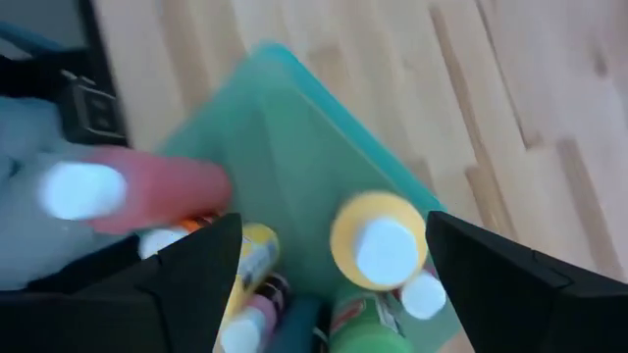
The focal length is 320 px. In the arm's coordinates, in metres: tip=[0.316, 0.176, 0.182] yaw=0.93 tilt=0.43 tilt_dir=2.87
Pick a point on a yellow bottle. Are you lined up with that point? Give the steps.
Yellow bottle: at (378, 241)
Where the gripper would land: (350, 212)
Offset right in the picture: about 0.013 m
Offset up in the picture: about -0.012 m
Picture right, in the arm's axes = (cos(yaw), sin(yaw)) = (cos(0.93), sin(0.93)) = (0.598, 0.802)
Picture up, in the arm's axes = (-sin(yaw), cos(yaw)) = (-0.802, 0.598)
Move = offset right * picture right + offset up * picture up = 0.013 * (0.598, 0.802) + (-0.012) * (-0.802, 0.598) = (0.017, 0.003) m
Goal = tip + move = (0.316, 0.176) + (0.017, 0.003) = (0.333, 0.179) m
Length of the move = sqrt(0.017^2 + 0.003^2) = 0.017 m
Lined up (within 0.02 m)? 0.017 < 0.02, so yes
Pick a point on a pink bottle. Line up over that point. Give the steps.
Pink bottle: at (130, 189)
Where the gripper would land: (350, 212)
Offset right in the picture: about -0.118 m
Offset up in the picture: about 0.011 m
Picture right, in the arm's axes = (cos(yaw), sin(yaw)) = (cos(0.93), sin(0.93)) = (0.598, 0.802)
Picture up, in the arm's axes = (-sin(yaw), cos(yaw)) = (-0.802, 0.598)
Move = offset right * picture right + offset up * picture up = -0.118 * (0.598, 0.802) + 0.011 * (-0.802, 0.598) = (-0.079, -0.088) m
Goal = tip + move = (0.316, 0.176) + (-0.079, -0.088) = (0.237, 0.088) m
Length of the move = sqrt((-0.079)^2 + (-0.088)^2) = 0.118 m
Lined up to begin with (within 0.02 m)? 0.118 >= 0.02, so no
